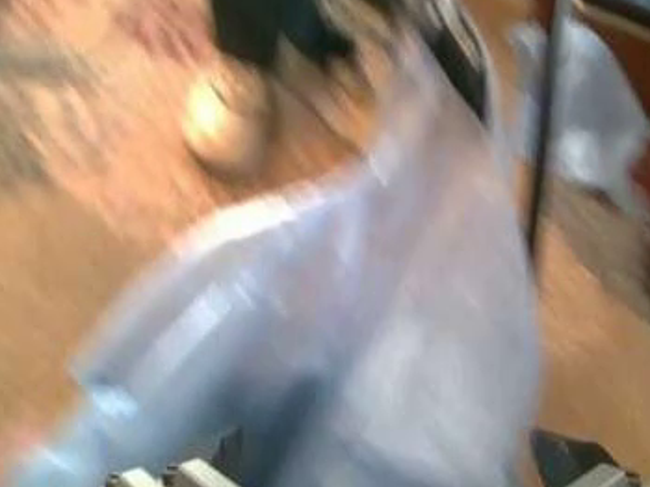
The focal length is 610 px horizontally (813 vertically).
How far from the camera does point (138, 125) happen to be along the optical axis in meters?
0.87

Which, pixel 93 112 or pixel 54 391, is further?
pixel 93 112

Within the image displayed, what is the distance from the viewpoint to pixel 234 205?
826 mm

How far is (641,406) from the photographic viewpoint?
0.81m

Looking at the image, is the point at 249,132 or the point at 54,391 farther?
the point at 249,132

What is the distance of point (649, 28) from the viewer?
1344 mm

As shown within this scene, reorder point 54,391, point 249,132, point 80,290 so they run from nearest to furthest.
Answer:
1. point 54,391
2. point 80,290
3. point 249,132

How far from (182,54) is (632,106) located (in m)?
0.91

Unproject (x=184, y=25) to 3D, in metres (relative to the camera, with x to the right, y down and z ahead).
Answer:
(-0.253, -0.296, 1.110)

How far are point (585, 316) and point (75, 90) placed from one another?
800 mm

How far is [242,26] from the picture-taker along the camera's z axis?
87.5 cm

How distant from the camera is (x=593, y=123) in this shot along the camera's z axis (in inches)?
49.53

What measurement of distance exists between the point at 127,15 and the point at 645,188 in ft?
2.98

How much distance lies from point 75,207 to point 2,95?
0.20 metres

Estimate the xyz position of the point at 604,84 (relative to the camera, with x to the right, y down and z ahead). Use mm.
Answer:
(592, -251, 1252)

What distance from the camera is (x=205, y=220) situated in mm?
788

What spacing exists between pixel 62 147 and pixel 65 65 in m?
0.17

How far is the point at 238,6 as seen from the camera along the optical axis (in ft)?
2.85

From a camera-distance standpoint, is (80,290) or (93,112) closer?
(80,290)

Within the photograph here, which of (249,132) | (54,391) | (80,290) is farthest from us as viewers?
(249,132)

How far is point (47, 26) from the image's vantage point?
3.203ft

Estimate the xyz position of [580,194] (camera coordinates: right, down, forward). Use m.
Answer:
(0.501, -0.072, 1.161)

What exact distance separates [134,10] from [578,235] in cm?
84.8
